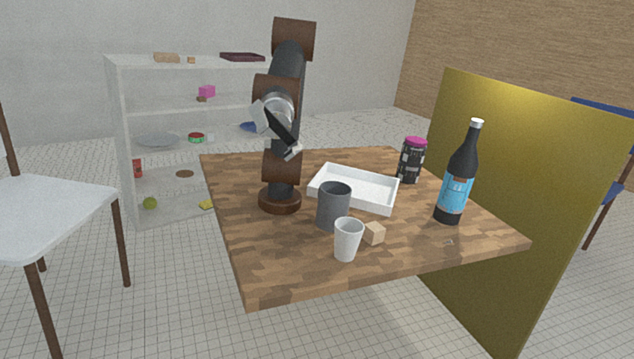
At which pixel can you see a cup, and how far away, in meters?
[345, 239], 0.784 meters

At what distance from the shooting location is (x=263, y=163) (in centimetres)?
91.4

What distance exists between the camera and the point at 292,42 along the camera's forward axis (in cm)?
83.2

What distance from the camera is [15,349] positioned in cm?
121.3

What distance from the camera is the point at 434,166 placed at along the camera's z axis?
5.319 feet

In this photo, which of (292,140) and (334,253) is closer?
(292,140)

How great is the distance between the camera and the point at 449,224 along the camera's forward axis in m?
1.017

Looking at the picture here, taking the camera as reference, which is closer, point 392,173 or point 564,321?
point 392,173

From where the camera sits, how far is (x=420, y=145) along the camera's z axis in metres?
1.170

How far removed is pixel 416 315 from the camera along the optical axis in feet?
5.131

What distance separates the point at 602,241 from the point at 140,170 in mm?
2864

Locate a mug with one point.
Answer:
(332, 203)

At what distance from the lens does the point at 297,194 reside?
3.310 feet

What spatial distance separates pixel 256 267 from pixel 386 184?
59.2 cm

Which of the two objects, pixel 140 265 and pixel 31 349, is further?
pixel 140 265

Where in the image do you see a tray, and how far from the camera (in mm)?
(360, 187), 1166 mm

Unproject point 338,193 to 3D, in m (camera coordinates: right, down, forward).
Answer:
(0.057, 0.037, 0.958)

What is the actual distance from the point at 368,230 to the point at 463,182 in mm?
298

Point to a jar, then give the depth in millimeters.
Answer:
[411,159], 1190 millimeters

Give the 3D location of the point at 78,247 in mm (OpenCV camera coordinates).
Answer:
(-1130, 325, 1696)

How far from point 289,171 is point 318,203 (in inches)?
4.39
